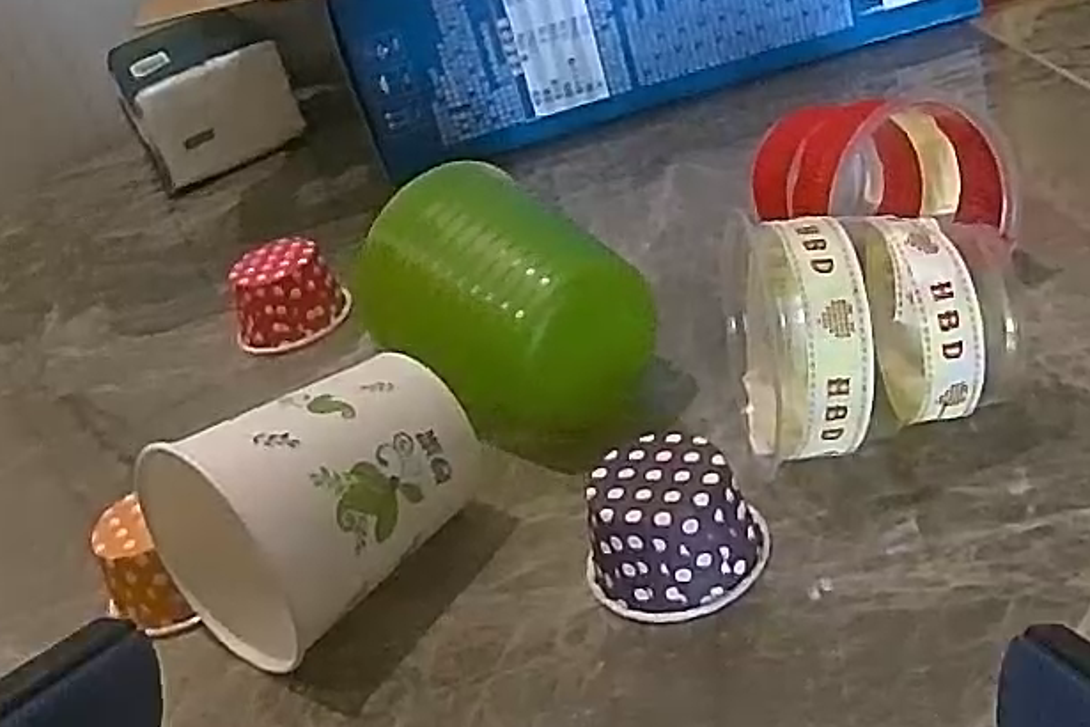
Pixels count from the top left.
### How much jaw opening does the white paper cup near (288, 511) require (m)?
0.058 m

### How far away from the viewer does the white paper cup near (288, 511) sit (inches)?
13.1 in

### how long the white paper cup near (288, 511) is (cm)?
9.7 cm

